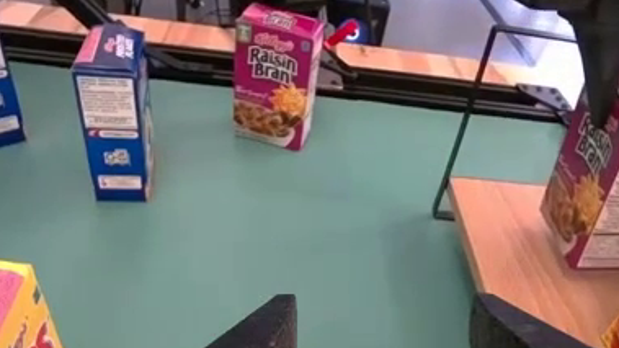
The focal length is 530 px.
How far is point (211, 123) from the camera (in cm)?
56.2
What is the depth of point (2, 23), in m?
0.641
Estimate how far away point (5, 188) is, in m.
0.439
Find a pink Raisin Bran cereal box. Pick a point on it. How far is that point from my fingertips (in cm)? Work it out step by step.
Where the fingertips would meet: pixel (400, 322), depth ≈ 10.9 cm
Pink Raisin Bran cereal box: pixel (278, 36), depth ≈ 47.5 cm
Ahead = object depth - fingertip depth = 47.5 - 10.9 = 36.6 cm
Right of the fingertips ≈ -7.3 cm
Down from the fingertips ≈ -19.3 cm
Total distance = sqrt(ahead^2 + right^2 + down^2) = sqrt(36.6^2 + (-7.3)^2 + (-19.3)^2) = 42.0 cm
